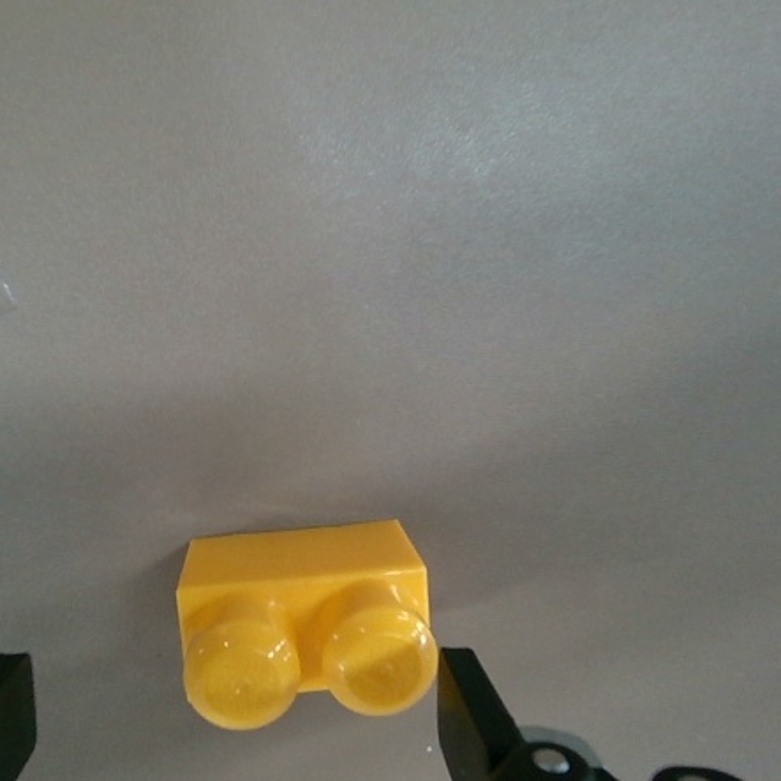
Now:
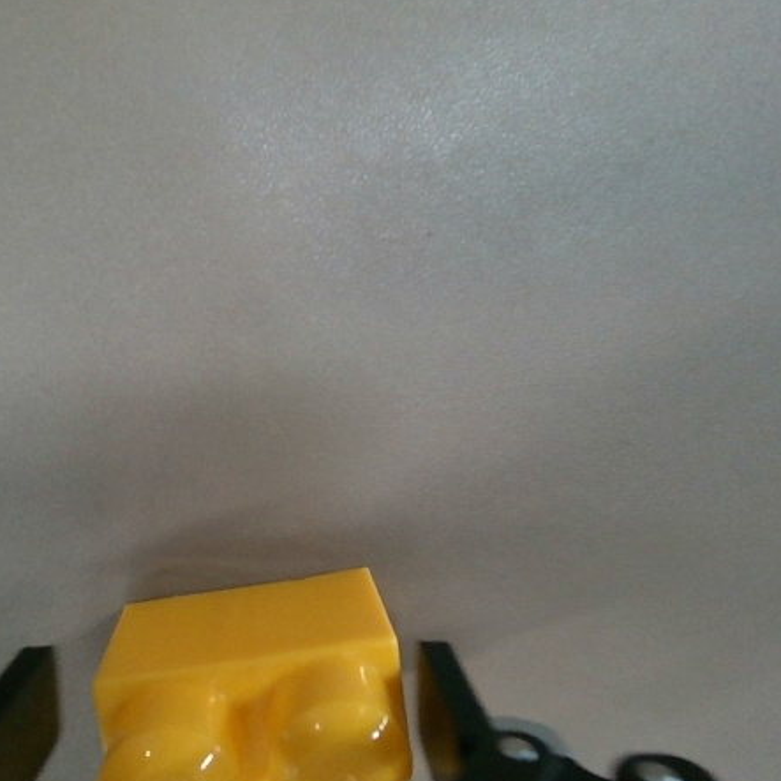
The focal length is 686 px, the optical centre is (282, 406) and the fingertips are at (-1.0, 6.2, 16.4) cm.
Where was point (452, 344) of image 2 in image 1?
[479, 335]
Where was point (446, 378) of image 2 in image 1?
[473, 363]
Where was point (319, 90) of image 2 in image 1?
[383, 117]
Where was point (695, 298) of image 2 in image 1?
[685, 309]
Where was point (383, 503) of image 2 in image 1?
[413, 465]
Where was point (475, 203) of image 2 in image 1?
[505, 218]
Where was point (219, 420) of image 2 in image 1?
[281, 387]
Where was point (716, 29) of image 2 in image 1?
[714, 85]
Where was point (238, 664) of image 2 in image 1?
[295, 581]
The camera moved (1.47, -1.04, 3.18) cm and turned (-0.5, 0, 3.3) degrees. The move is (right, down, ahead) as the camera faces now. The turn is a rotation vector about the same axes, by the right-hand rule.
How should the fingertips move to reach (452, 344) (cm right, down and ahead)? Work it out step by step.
Same point in image 1: (479, 335)
Lens distortion: small
Without the rotation = (479, 335) rotated by (0.5, 0, -3.3) degrees = (475, 318)
Shift in y = 318 − 344 = -26 px
Pixels from centre = 318 − 406 = -88 px
Depth = (focal length × move down − pixels from centre × move ahead) / shift = (686 × (-1.04) − (-88) × 3.18) / (-26) = (-713.44 − (-279.84)) / (-26) = -433.6 / (-26) = 16.7 cm
Right of the camera = (x − centre x) × depth / focal length = (452 − 282) × 16.7 / 686 = 4.1 cm
Down from the camera = (y − centre y) × depth / focal length = (344 − 406) × 16.7 / 686 = -1.5 cm
From the fingertips = (right, down, depth) − fingertips = (4.1, -1.5, 16.7) − (-1.0, 6.2, 16.4) = (5.1, -7.7, 0.3) cm
Between the fingers? no
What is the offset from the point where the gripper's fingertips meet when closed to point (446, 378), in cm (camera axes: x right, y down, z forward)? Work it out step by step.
Same point in image 1: (473, 363)
Lens distortion: small
Without the rotation = (473, 363) rotated by (0.5, 0, -3.3) degrees = (470, 346)
Shift in y = 346 − 378 = -32 px
Pixels from centre = 346 − 406 = -60 px
Depth = (focal length × move down − pixels from centre × move ahead) / shift = (686 × (-1.04) − (-60) × 3.18) / (-32) = (-713.44 − (-190.8)) / (-32) = -522.64 / (-32) = 16.3 cm
Right of the camera = (x − centre x) × depth / focal length = (446 − 282) × 16.3 / 686 = 3.9 cm
Down from the camera = (y − centre y) × depth / focal length = (378 − 406) × 16.3 / 686 = -0.7 cm
From the fingertips = (right, down, depth) − fingertips = (3.9, -0.7, 16.3) − (-1.0, 6.2, 16.4) = (4.9, -6.9, -0.1) cm
Between the fingers? no
